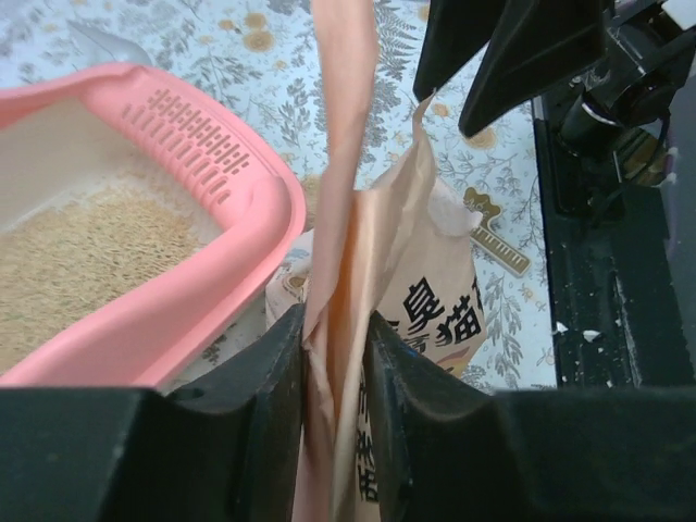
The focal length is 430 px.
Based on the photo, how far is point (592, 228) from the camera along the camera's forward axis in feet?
1.44

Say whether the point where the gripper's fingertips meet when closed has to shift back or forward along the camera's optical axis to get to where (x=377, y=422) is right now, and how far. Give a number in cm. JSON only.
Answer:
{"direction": "back", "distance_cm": 5.0}

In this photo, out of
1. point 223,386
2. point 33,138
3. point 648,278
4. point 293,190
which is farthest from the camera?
point 648,278

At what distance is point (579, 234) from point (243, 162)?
0.34 m

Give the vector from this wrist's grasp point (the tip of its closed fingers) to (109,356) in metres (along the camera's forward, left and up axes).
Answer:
(0.101, 0.135, -0.036)

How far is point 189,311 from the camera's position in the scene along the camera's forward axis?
0.28m

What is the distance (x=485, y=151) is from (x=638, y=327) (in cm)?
23.4

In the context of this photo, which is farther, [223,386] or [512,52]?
[512,52]

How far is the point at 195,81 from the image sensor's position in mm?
512

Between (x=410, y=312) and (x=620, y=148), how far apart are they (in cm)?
44.2

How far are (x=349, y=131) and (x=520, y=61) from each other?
0.534 feet

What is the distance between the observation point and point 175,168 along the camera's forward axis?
361 millimetres

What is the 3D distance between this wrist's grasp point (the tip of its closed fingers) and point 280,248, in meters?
0.18

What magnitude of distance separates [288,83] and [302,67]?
0.103ft

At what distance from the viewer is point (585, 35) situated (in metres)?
0.22

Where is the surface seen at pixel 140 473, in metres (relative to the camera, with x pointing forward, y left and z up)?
(0.036, 0.017, -0.018)

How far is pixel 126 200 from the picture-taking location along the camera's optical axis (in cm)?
43.6

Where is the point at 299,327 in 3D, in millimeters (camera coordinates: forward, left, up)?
(124, 12, -18)

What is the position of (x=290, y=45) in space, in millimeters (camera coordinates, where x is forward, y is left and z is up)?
(542, 62, 281)

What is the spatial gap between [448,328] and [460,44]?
183 mm

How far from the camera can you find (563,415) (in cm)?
3.2

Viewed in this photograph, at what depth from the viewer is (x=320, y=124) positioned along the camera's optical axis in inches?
19.16

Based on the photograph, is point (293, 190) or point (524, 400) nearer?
point (524, 400)

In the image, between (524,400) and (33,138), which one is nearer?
(524,400)

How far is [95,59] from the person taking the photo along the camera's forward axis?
1.718 feet

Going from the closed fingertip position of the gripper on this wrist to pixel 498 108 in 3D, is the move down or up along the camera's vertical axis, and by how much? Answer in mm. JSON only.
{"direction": "up", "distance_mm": 106}

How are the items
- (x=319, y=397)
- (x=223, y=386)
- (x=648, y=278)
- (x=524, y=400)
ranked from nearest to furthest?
(x=524, y=400) → (x=223, y=386) → (x=319, y=397) → (x=648, y=278)
